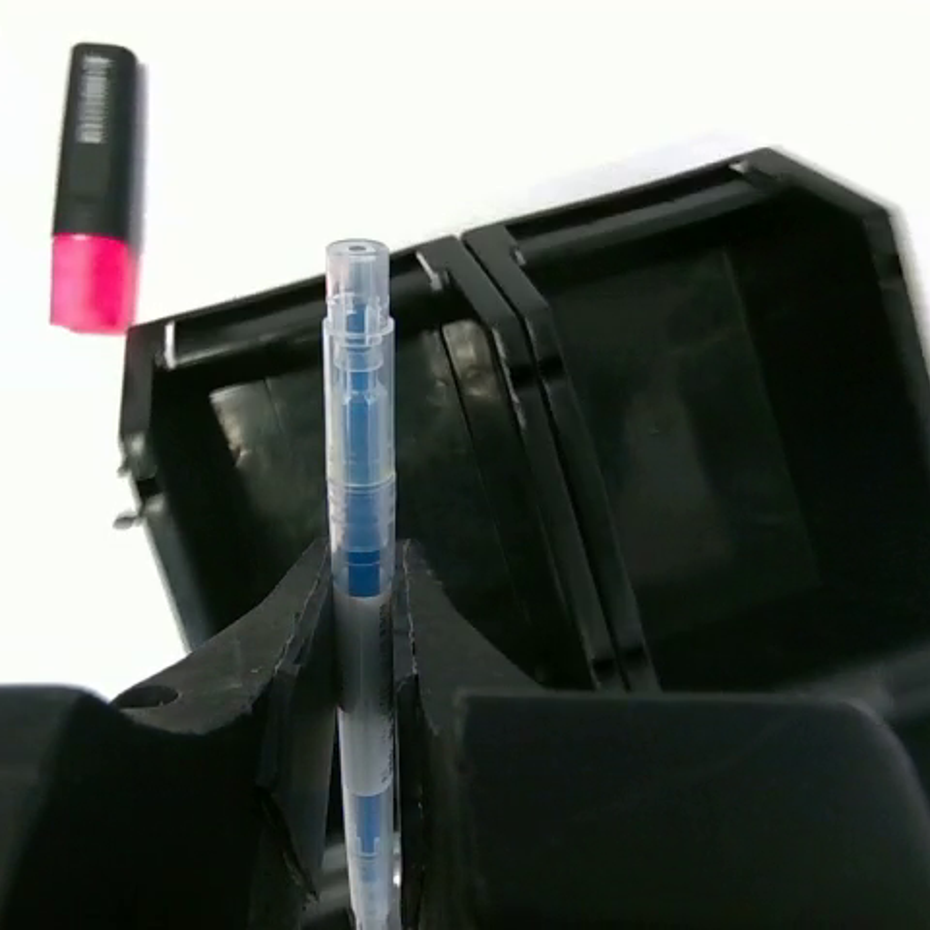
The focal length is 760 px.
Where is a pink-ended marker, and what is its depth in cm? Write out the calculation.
Position in the image: (93, 223)
Opposite edges: (92, 332), (101, 46)
Size in the image = sqrt((101 - 92)**2 + (332 - 46)**2) = 286 px
Physical size ~ 10.5 cm
Depth = focal length * physical size / size in the image = 760 * 10.5 / 286 = 27.9 cm
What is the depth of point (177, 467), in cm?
23.1
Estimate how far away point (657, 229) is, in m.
0.261
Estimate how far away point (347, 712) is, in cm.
12.9
